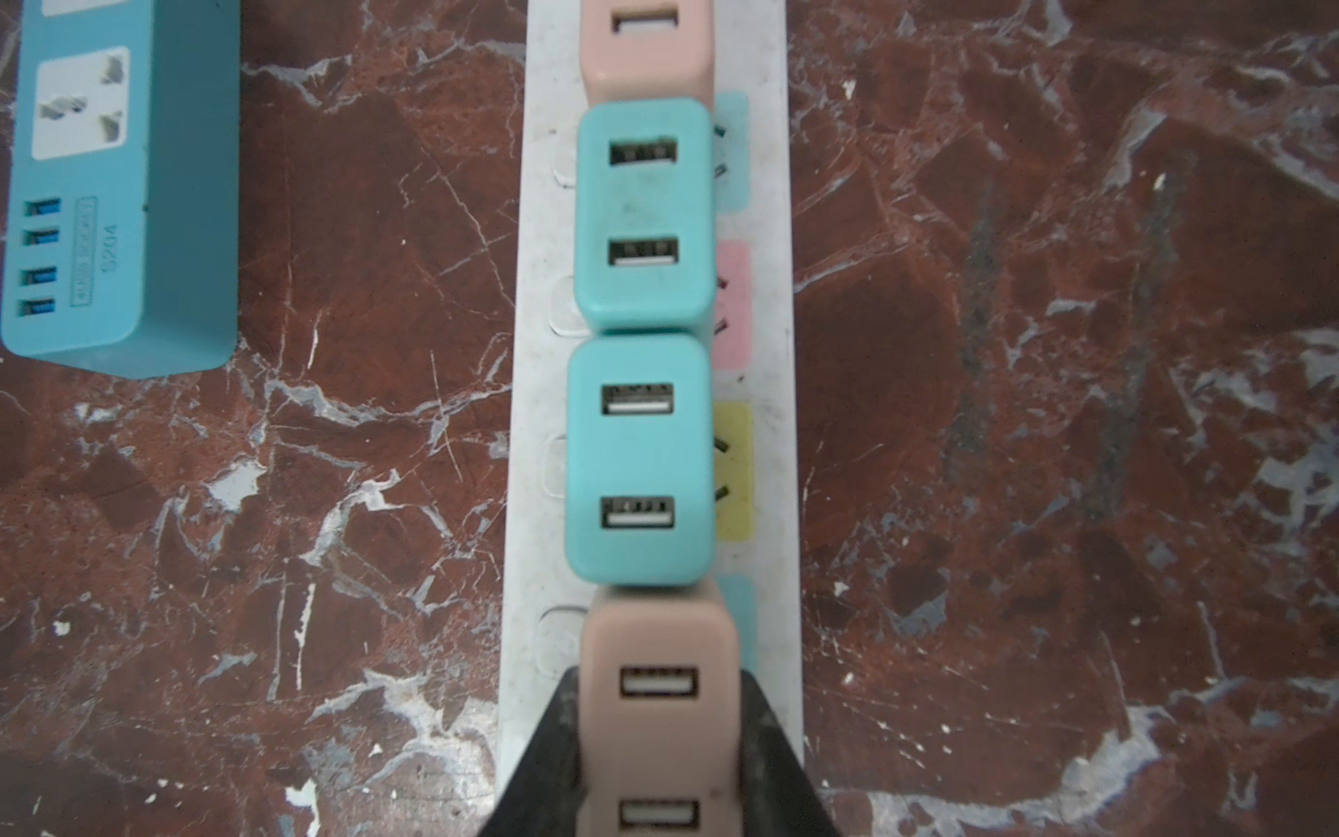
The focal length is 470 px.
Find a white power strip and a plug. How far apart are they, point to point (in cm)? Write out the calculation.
White power strip: pixel (546, 597), depth ≈ 12.4 cm
Plug: pixel (639, 379), depth ≈ 8.1 cm
Offset across the image ≈ 5.6 cm
Depth offset = 12.4 − 8.1 = 4.3 cm
Distance = √(offset across the image² + depth offset²) = √(5.6² + 4.3²) = 7.1 cm
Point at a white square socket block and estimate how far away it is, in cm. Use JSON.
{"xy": [100, 100], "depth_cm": 15.5}
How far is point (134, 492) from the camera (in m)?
0.17
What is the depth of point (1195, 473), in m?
0.14
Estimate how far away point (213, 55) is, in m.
0.18
